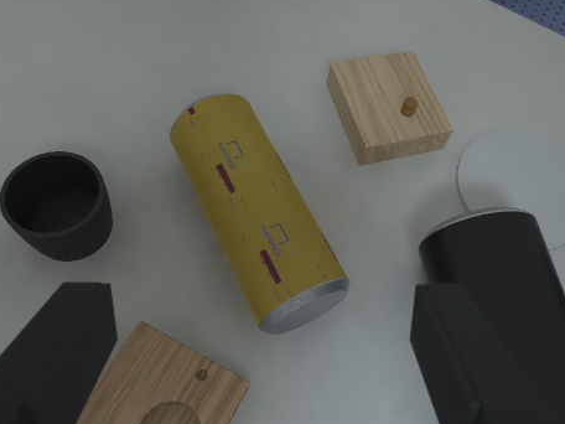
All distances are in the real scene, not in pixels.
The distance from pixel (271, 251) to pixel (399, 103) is 152 millimetres.
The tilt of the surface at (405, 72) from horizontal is 0°.
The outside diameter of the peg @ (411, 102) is 9 millimetres.
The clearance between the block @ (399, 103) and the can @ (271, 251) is 57 millimetres.
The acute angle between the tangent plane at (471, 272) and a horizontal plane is 42°.
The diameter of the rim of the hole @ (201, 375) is 6 millimetres.
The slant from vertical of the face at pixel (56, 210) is 90°.
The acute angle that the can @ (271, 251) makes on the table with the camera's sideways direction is 64°.
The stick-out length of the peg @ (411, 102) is 10 millimetres.
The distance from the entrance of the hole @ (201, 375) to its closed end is 3 millimetres.
